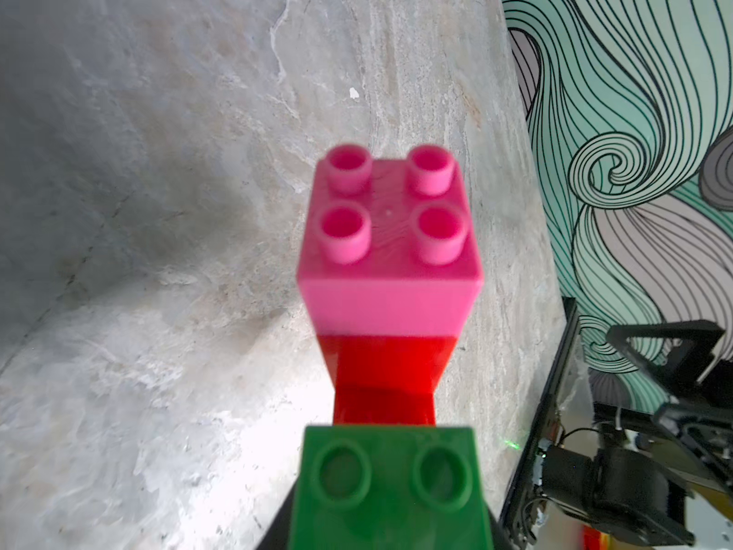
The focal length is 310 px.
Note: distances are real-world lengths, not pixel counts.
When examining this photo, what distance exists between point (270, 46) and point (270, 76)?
0.051ft

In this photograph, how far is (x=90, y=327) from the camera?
0.415ft

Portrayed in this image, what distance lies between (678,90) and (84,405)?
0.620 m

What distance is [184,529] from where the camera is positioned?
14.6 centimetres

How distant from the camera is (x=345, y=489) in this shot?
0.175 ft

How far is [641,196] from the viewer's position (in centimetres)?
44.6

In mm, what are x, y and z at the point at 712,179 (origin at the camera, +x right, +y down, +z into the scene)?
(464, -119, 393)

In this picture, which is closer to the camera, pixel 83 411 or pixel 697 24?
pixel 83 411

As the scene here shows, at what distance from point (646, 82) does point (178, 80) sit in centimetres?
52.9

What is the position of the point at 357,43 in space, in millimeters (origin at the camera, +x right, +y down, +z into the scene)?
(-6, -153, 221)

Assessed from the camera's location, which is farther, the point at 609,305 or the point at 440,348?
the point at 609,305

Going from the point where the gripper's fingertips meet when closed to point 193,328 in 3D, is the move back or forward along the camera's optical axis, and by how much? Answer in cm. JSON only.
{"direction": "forward", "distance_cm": 5.5}

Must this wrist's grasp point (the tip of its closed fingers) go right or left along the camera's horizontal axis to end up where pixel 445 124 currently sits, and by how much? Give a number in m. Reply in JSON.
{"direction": "right", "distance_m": 0.071}

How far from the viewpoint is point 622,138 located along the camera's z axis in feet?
1.400

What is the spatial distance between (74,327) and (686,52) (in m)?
0.608

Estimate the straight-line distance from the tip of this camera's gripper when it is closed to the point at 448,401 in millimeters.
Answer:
215

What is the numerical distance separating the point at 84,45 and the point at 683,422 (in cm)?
36.6

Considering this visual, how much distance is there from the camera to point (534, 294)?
439 millimetres

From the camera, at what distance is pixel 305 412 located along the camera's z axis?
187 millimetres

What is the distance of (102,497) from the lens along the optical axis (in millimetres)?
127

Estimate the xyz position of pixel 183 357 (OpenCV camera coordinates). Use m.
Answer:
(-0.085, 0.036, 0.147)

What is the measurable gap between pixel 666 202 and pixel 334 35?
1.695 ft

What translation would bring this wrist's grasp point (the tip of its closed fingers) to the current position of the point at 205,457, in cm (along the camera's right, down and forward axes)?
(-8.2, 3.1, 5.8)

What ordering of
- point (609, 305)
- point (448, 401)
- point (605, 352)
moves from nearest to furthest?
point (448, 401) → point (609, 305) → point (605, 352)

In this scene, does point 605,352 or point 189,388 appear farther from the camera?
point 605,352

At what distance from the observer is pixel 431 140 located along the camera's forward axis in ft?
0.908

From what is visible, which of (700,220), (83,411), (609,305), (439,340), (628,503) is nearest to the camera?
(439,340)
